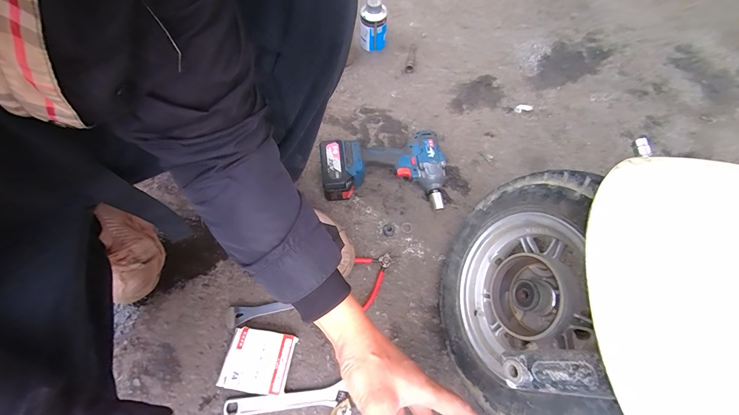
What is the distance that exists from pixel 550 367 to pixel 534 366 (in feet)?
0.057

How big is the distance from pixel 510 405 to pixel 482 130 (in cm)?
56.3

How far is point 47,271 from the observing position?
0.960 ft

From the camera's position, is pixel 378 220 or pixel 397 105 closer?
pixel 378 220

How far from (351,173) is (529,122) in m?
0.462

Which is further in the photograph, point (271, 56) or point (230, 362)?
point (230, 362)

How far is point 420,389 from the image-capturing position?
29.5cm

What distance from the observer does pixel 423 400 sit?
29.5 centimetres

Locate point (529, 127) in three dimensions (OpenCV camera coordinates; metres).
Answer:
(0.380, -0.191, 0.748)

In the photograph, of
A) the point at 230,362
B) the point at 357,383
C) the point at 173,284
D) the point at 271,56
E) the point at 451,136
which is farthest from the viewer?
the point at 451,136

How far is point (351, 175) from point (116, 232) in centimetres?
40.4

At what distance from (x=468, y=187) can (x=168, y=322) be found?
641 mm

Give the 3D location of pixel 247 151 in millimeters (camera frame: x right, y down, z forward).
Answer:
(-110, -51, 286)

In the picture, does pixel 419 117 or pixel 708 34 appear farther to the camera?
pixel 708 34

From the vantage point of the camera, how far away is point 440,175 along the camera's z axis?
63.4cm

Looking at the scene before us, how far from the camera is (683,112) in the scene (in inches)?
30.56

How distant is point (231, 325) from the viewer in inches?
22.16

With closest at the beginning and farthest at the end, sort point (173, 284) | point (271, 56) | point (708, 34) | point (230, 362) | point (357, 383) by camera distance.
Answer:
point (271, 56), point (357, 383), point (230, 362), point (173, 284), point (708, 34)

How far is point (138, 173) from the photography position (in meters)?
0.371

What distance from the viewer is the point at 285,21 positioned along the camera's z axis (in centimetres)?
23.9

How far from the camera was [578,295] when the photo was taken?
393 millimetres

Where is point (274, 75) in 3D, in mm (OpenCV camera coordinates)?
(-82, -115, 274)

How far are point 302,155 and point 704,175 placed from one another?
0.410m
